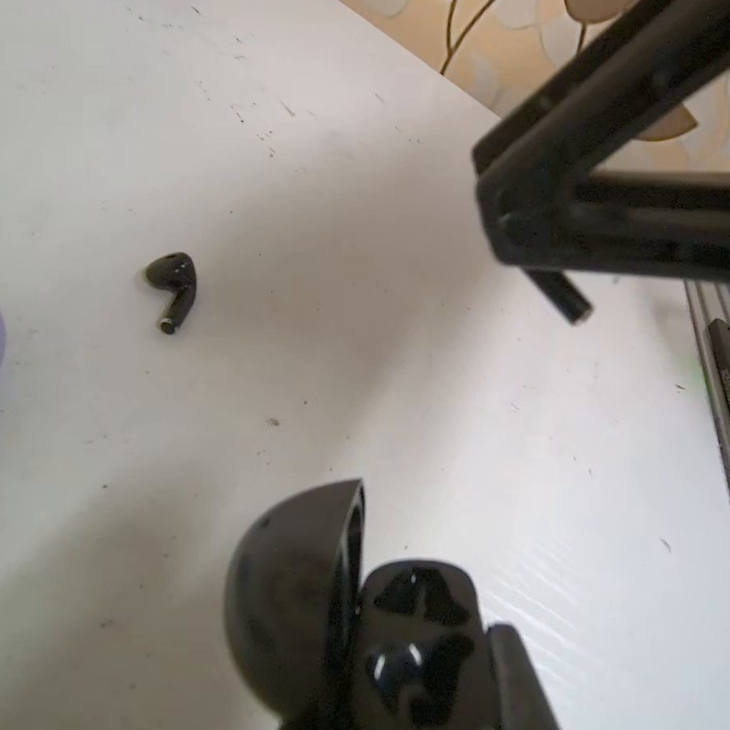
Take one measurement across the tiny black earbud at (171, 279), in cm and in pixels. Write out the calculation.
True size ≈ 2.5 cm
Edge pixels: (165, 256), (182, 320)
Size in the image = √((182 − 165)² + (320 − 256)²) = 66 px
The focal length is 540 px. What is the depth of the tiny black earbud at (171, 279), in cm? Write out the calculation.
Depth = focal length × true size ÷ size in the image = 540 × 2.5 ÷ 66 = 20.5 cm
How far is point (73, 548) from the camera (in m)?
0.134
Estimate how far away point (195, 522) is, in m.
0.152
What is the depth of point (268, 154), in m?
0.302
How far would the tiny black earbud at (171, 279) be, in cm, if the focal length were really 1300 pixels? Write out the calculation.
Depth = focal length × true size ÷ size in the image = 1300 × 2.5 ÷ 66 = 49.2 cm
